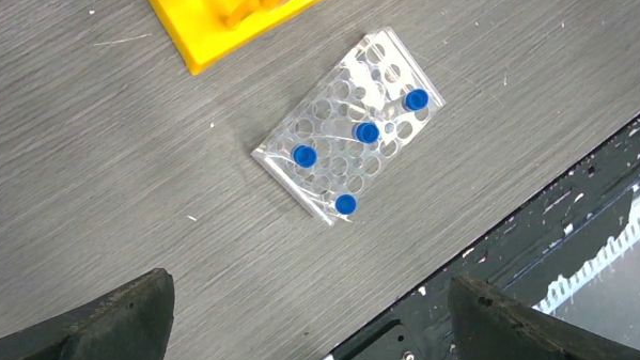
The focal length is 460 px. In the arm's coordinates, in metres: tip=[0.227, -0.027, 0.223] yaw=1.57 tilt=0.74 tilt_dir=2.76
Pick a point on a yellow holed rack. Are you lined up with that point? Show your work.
Yellow holed rack: at (218, 1)
Spot straight below the gripper: (222, 193)
Gap right in the picture ≈ 0.000 m
Gap up in the picture ≈ 0.131 m
Picture right, in the arm's axes = (cos(yaw), sin(yaw)) = (cos(1.57), sin(1.57)) = (0.001, 1.000)
Picture up, in the arm's axes = (-sin(yaw), cos(yaw)) = (-1.000, 0.001)
Move = gap right × picture right + gap up × picture up = 0.000 × (0.001, 1.000) + 0.131 × (-1.000, 0.001) = (-0.131, 0.000) m
Goal = tip + move = (0.227, -0.027) + (-0.131, 0.000) = (0.096, -0.027) m
Distance to move = √((-0.131)² + 0.000²) = 0.131 m
Lined up (within 0.02 m)? 0.131 ≥ 0.02, so no
